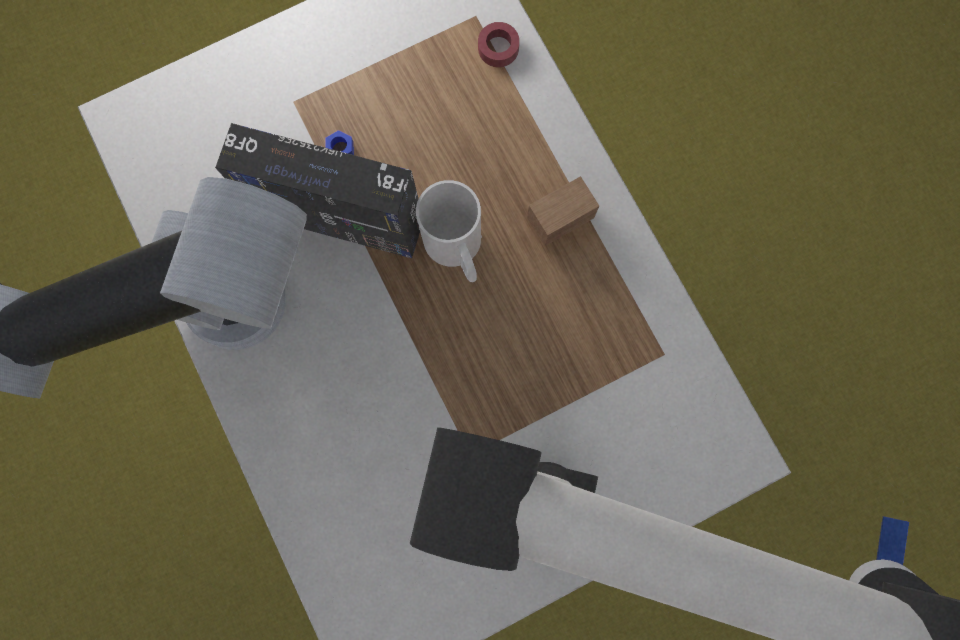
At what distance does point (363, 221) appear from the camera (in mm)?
876

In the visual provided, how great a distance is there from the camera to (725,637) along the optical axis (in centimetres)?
161.5

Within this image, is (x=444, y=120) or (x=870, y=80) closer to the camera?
(x=444, y=120)

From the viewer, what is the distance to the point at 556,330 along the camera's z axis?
968 mm

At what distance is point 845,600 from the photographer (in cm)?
47.0

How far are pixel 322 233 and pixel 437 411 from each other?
26.0cm

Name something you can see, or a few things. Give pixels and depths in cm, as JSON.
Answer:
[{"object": "mug", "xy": [450, 221], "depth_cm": 98.9}, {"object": "box", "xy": [328, 187], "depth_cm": 82.5}]

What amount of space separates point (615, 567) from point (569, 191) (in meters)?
0.583

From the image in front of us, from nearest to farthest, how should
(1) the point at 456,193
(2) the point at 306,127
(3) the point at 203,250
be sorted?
(3) the point at 203,250, (1) the point at 456,193, (2) the point at 306,127

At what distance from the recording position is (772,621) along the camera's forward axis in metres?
0.459

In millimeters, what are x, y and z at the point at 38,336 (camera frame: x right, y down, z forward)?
(-406, 15, 739)

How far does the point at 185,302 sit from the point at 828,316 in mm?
1466

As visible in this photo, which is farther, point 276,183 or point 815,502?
point 815,502

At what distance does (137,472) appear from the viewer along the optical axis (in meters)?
1.683

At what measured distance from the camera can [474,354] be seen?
963 mm

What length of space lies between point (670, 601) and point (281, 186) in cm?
57.1

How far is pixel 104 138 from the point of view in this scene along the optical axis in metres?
1.017

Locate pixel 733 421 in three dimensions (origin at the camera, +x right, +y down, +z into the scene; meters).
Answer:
(0.299, 0.120, 0.947)
